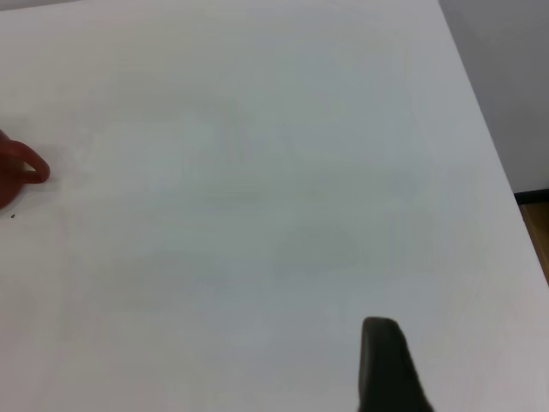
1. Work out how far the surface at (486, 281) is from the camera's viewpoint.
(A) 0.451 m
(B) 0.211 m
A
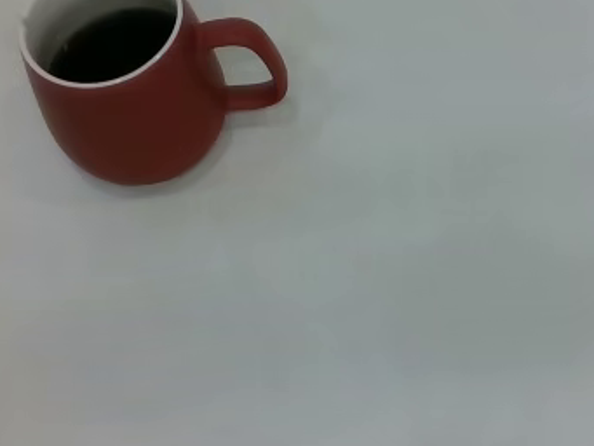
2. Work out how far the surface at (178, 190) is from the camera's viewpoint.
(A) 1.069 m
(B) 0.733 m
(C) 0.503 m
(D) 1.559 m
C
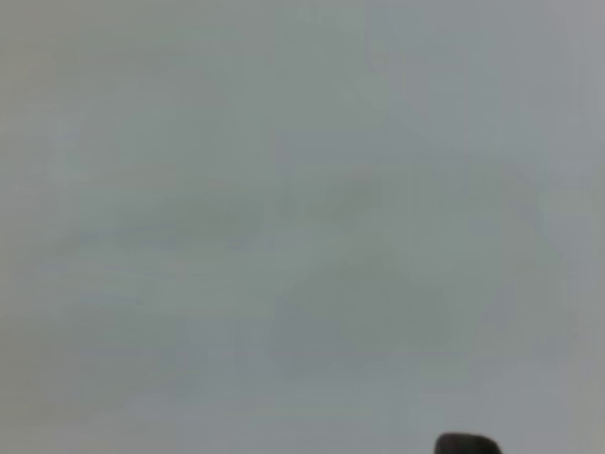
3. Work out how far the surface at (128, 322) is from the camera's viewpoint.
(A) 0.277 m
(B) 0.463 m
B
